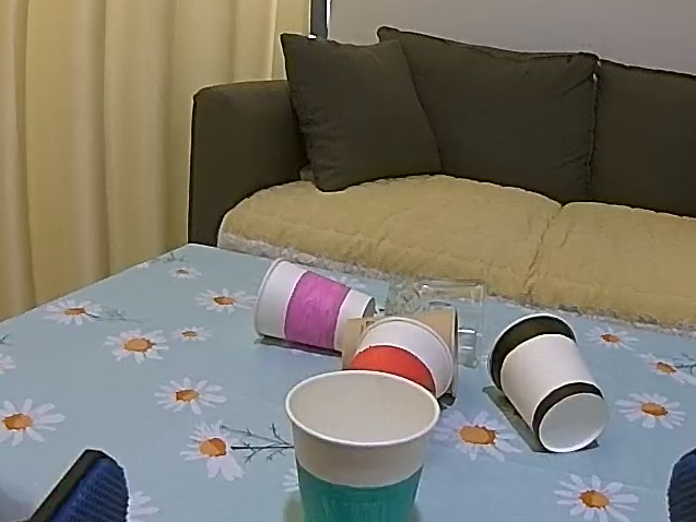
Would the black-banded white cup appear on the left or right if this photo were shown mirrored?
left

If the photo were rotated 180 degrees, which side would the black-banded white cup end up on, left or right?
left

